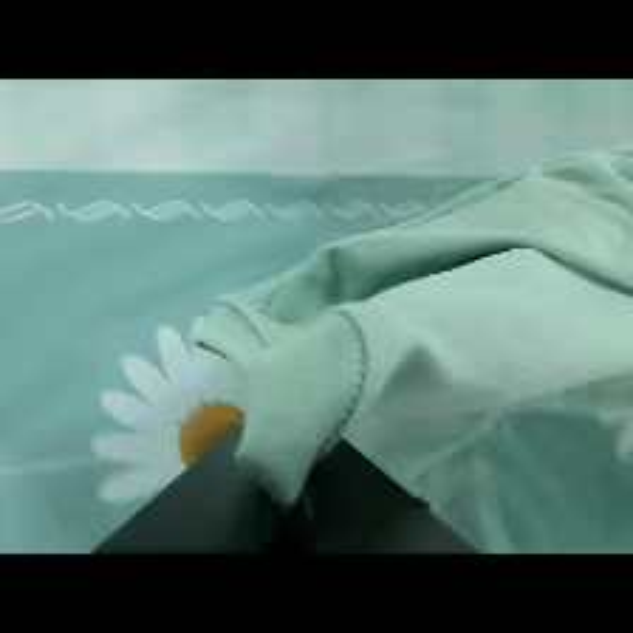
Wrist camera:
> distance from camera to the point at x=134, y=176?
32.9 centimeters
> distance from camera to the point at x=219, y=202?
34.5 centimeters
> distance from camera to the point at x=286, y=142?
36.1 centimeters
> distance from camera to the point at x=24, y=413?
30.5 centimeters
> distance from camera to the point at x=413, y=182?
38.9 centimeters
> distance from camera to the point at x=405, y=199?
38.7 centimeters
